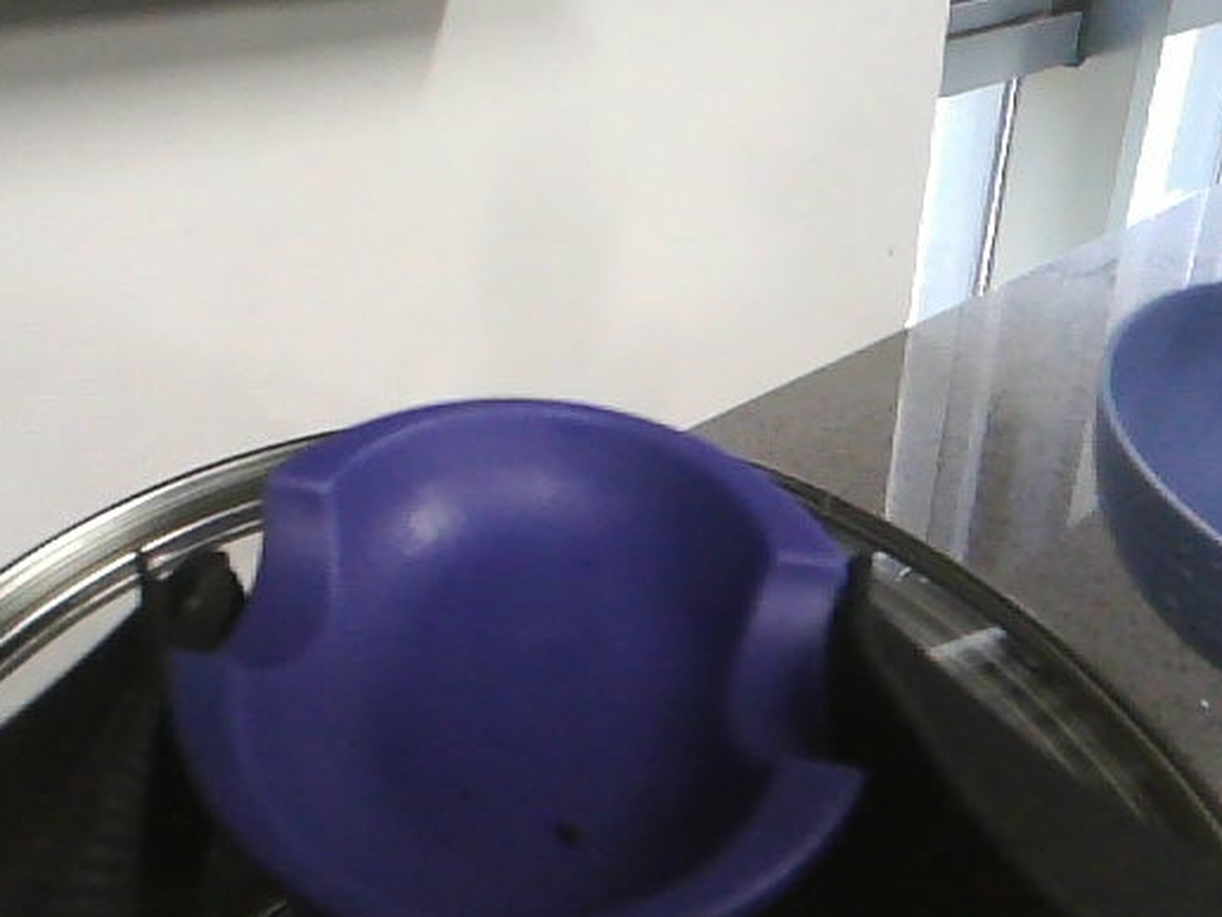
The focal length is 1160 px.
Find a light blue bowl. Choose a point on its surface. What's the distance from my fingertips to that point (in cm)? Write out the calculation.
Where the fingertips would meet: pixel (511, 642), depth ≈ 11.6 cm
Light blue bowl: pixel (1185, 404), depth ≈ 36.3 cm
Ahead = object depth − fingertip depth = 36.3 − 11.6 = 24.7 cm
Right of the fingertips ≈ 20.6 cm
Down from the fingertips ≈ -0.4 cm
Straight-line distance = √(ahead² + right² + down²) = √(24.7² + 20.6² + (-0.4)²) = 32.2 cm
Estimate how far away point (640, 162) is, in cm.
59.2
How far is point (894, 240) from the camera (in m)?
0.77
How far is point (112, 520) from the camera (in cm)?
21.0
